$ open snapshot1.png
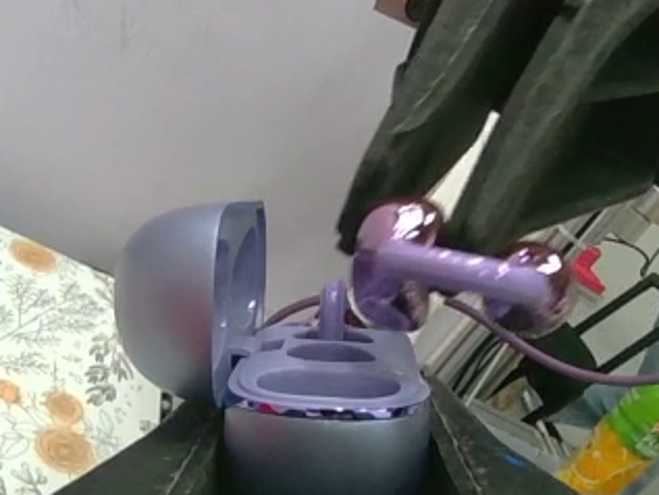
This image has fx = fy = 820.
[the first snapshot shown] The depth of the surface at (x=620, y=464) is 780 millimeters.
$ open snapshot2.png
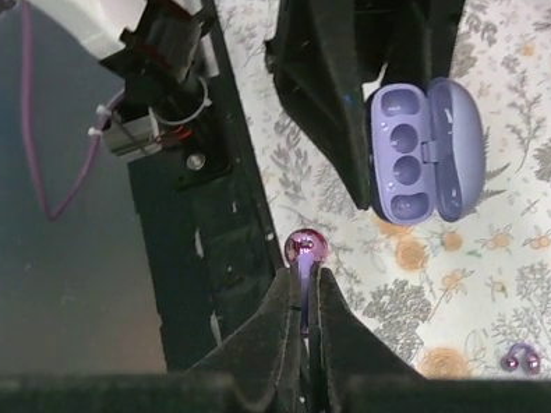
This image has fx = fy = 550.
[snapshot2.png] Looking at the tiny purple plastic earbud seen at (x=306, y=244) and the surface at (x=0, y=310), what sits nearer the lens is the tiny purple plastic earbud seen at (x=306, y=244).
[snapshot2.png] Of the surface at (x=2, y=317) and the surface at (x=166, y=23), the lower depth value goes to the surface at (x=166, y=23).
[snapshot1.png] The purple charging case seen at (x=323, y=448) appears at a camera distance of 96 millimeters.
